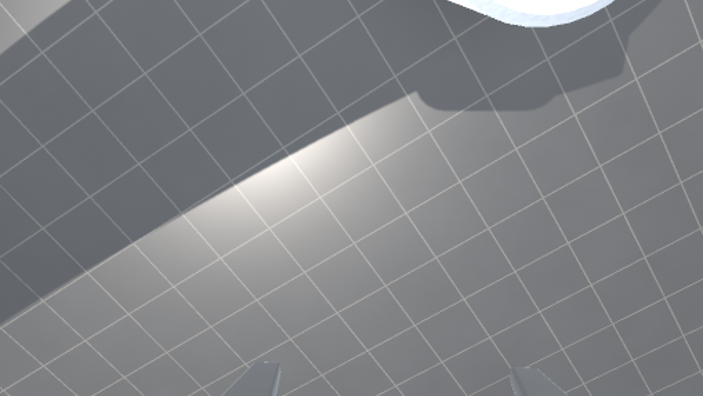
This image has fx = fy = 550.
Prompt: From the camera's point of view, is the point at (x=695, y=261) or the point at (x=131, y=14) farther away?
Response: the point at (x=695, y=261)

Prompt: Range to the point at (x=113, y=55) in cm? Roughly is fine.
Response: 27cm

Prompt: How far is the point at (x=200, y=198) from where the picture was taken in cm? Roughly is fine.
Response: 30cm

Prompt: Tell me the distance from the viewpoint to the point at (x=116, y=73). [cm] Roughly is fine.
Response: 28cm

